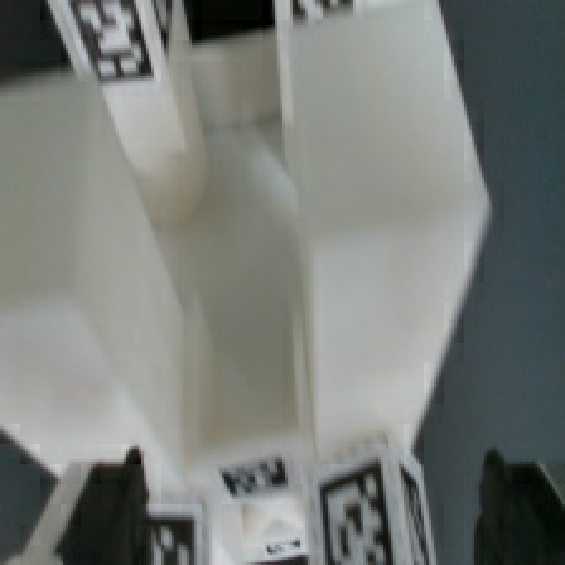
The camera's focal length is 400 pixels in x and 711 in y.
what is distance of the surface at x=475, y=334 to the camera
22.6 cm
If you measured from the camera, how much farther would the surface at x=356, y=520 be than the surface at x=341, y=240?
4.2 cm
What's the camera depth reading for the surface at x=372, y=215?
6.9 cm
